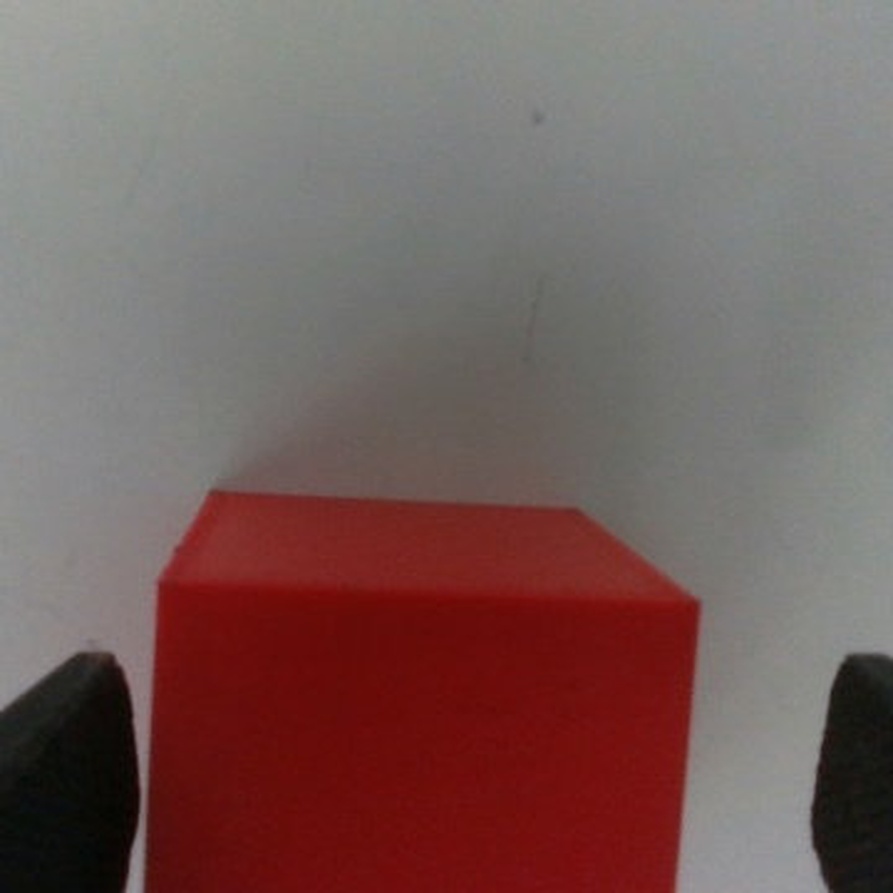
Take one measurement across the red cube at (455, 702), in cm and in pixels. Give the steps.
Real size ~ 5.0 cm
Edges: (155, 690), (691, 712)
Size in pixels = sqrt((691 - 155)**2 + (712 - 690)**2) = 536 px
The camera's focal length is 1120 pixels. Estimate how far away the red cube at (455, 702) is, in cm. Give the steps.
Depth = focal length * real size / size in pixels = 1120 * 5.0 / 536 = 10.4 cm
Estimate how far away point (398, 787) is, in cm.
9.9
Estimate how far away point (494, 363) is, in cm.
14.9
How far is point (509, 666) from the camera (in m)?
0.099
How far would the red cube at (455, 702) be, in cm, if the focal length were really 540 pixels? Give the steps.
Depth = focal length * real size / size in pixels = 540 * 5.0 / 536 = 5.0 cm
